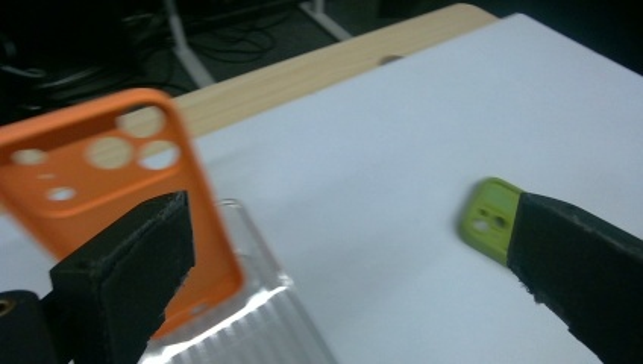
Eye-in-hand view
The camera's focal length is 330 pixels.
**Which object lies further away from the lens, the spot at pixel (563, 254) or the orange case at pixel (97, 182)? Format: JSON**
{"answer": "orange case at pixel (97, 182)"}

